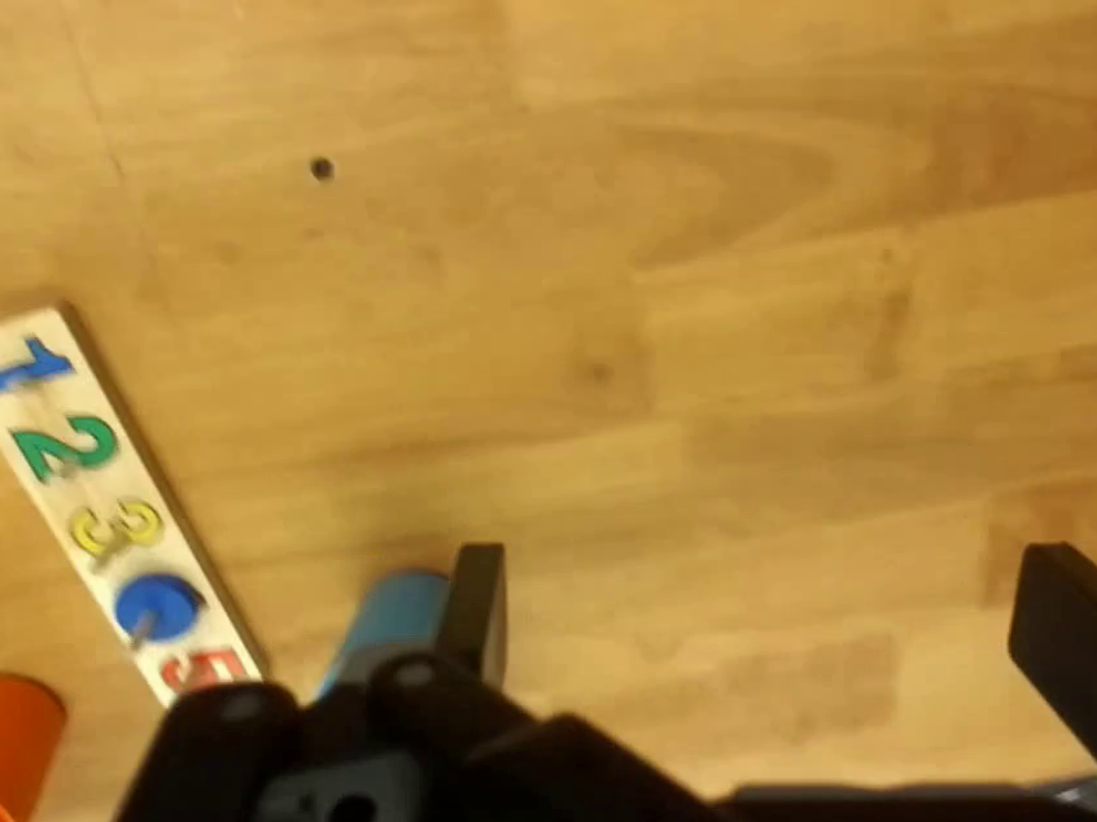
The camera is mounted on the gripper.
- narrower than 8 cm, the blue disc at pixel (158, 600)? Format: JSON
- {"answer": true}
- I want to know how far the blue disc at pixel (158, 600) is from the camera. (in cm) Format: JSON
- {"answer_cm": 45.7}
